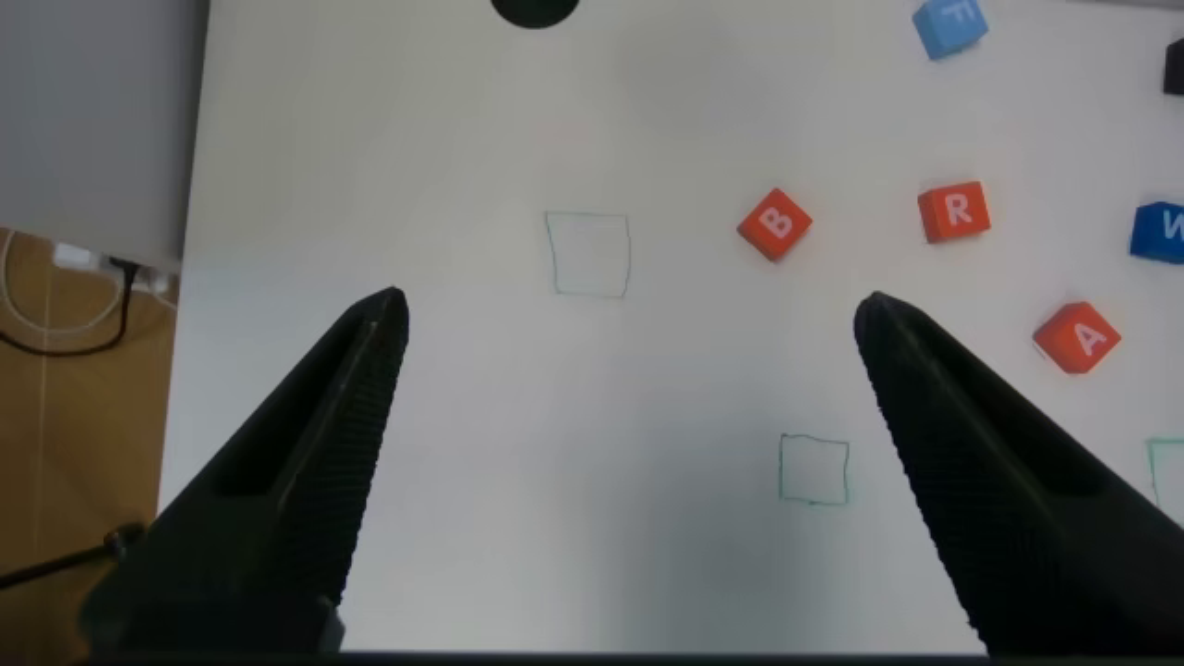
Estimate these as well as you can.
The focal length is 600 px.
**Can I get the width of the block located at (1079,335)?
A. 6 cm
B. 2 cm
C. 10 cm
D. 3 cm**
D

